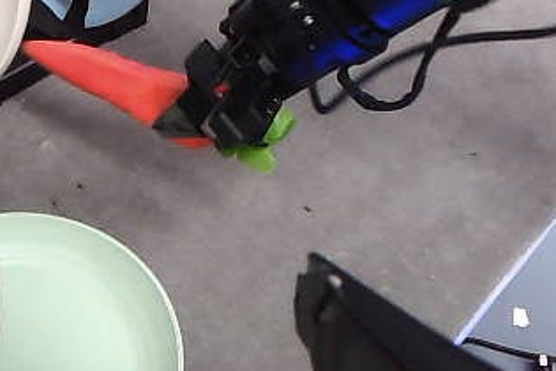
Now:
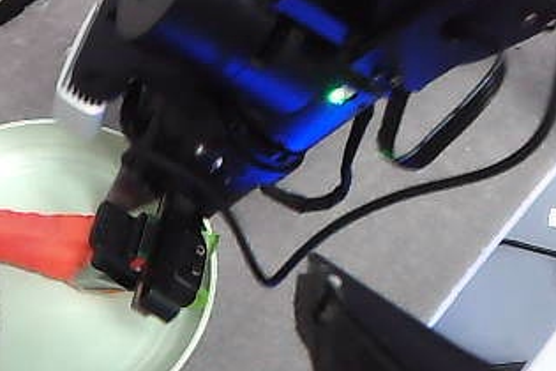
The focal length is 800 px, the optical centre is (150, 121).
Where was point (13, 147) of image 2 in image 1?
out of view
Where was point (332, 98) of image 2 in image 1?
moved
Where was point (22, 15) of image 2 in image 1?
out of view
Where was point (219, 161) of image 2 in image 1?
moved
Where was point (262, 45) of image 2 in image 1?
moved
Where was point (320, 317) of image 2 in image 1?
on the gripper
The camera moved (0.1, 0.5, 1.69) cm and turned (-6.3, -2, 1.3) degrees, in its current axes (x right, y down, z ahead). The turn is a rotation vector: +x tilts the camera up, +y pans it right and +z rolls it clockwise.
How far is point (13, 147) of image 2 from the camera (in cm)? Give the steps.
In image 1: out of view, so can't triangulate
Depth by eye ≈ 51.6 cm
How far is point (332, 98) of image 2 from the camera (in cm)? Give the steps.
In image 1: it moved, so can't triangulate
Depth by eye ≈ 31.8 cm
